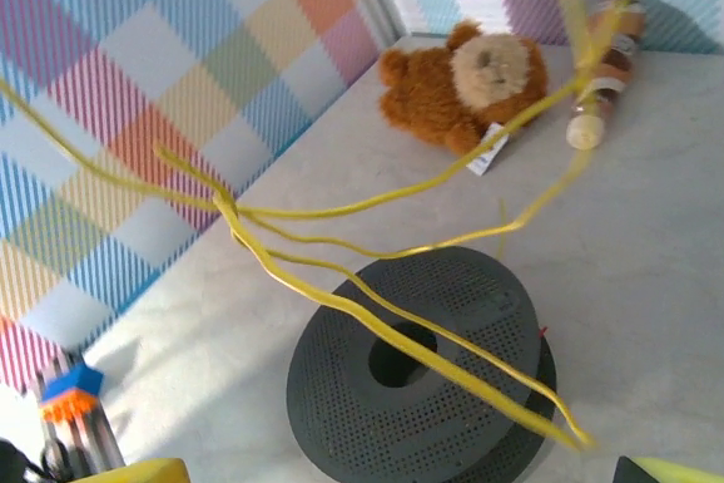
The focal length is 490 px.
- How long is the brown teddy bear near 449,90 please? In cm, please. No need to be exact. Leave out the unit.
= 18
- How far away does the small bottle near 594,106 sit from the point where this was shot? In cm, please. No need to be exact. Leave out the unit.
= 47
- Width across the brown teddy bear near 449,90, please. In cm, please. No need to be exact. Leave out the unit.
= 12
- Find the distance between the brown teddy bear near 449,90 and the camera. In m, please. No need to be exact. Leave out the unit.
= 0.53
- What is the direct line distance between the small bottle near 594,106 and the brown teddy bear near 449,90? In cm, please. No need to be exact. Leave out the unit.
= 15
